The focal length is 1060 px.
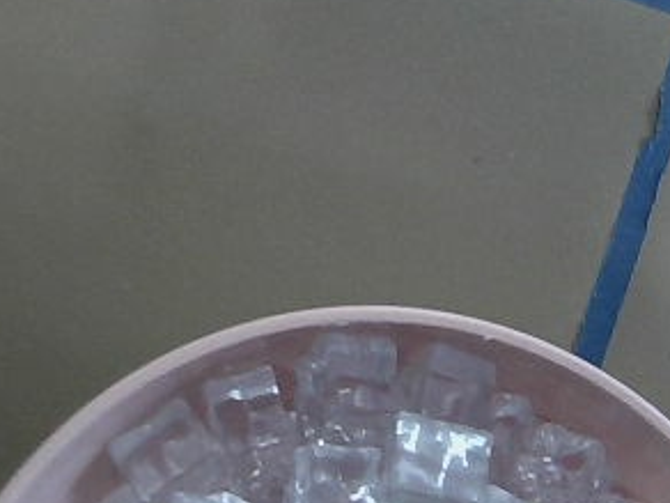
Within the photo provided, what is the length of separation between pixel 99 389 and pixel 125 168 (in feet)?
0.229

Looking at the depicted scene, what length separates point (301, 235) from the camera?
13.19 inches

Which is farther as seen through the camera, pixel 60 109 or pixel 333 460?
pixel 60 109

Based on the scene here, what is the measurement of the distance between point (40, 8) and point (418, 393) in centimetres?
16.8

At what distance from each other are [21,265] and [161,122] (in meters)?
0.063

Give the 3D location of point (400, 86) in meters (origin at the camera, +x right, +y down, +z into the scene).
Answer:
(0.021, -0.052, 0.334)

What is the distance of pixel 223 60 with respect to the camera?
13.02 inches

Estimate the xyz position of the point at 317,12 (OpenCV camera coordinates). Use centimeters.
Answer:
(-0.5, -7.5, 33.1)

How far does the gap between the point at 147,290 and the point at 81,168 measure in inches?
1.72

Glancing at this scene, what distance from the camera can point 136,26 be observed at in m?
0.329

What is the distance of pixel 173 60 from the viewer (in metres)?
0.330

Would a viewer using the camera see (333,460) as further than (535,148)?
No

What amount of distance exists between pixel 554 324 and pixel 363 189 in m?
0.074

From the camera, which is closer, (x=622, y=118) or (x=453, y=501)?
(x=453, y=501)

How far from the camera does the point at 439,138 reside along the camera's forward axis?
335mm

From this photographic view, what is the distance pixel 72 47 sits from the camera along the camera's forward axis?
1.076 feet

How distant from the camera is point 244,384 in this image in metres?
0.292

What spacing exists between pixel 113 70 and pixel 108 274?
0.211 ft

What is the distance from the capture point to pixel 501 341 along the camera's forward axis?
9.48 inches

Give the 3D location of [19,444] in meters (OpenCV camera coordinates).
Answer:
(-0.099, 0.060, 0.334)

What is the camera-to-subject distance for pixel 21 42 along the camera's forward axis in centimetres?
32.7
